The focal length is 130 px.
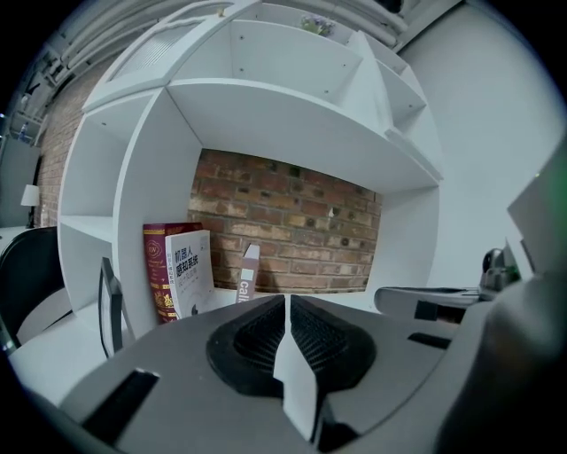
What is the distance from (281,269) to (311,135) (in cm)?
43.2

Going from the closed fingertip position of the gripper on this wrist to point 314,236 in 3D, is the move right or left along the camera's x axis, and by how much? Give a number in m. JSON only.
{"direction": "right", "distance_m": 0.106}

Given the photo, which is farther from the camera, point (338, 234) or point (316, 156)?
point (338, 234)

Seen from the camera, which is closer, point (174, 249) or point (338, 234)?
point (174, 249)

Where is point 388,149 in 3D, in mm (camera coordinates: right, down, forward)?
(221, -168, 219)

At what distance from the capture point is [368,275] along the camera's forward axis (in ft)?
1.918

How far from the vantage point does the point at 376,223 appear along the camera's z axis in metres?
0.575

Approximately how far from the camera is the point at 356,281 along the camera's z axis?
571 millimetres

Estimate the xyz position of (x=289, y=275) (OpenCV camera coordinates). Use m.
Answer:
(0.017, 0.182, 0.498)

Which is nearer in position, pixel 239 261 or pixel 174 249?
pixel 174 249

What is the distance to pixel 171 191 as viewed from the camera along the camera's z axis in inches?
9.59

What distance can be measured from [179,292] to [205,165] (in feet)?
1.372

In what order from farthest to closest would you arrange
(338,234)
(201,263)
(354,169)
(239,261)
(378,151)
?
(338,234) > (239,261) > (354,169) > (201,263) > (378,151)

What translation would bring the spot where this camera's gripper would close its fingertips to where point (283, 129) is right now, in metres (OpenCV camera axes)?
(-0.010, -0.259, 0.134)

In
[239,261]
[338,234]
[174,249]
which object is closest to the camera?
[174,249]

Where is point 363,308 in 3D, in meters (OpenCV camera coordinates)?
(0.323, 0.328, 0.454)

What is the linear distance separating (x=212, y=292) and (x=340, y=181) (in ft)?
2.027

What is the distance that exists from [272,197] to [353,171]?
0.284 meters

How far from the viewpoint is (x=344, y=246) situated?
0.542 metres

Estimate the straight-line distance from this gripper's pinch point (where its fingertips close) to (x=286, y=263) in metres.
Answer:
0.392

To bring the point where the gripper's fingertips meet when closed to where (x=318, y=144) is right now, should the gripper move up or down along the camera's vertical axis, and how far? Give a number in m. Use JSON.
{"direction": "up", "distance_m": 0.247}

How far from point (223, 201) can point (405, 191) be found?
2.159 feet

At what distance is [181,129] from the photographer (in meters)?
0.209

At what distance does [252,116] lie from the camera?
0.211 metres

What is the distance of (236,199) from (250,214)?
0.068 m

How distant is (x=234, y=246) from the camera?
45.1 centimetres

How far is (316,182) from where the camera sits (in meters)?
0.499
